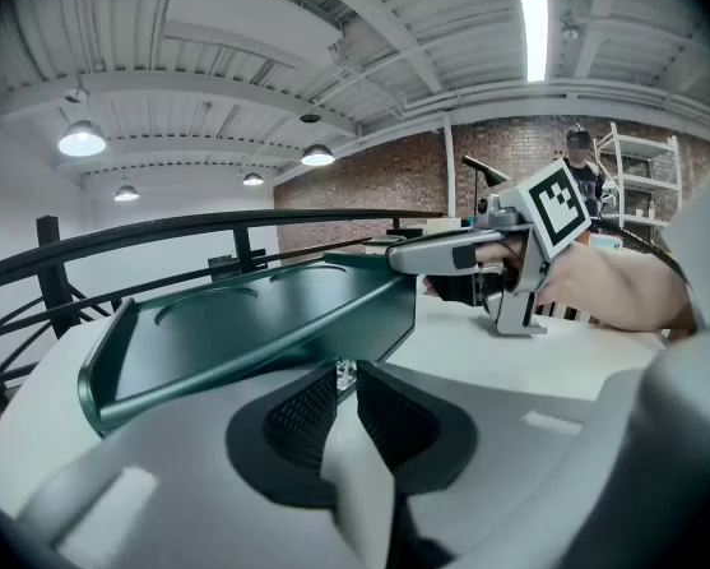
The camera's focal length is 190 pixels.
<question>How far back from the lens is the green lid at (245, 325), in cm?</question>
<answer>10 cm</answer>
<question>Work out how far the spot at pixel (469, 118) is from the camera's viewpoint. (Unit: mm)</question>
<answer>2042 mm</answer>
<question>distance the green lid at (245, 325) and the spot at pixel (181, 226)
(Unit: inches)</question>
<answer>30 in</answer>
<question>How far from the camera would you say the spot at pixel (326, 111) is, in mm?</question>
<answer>2475 mm</answer>
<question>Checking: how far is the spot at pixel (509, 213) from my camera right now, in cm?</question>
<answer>14 cm</answer>
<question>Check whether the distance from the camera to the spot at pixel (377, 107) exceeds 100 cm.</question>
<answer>yes</answer>
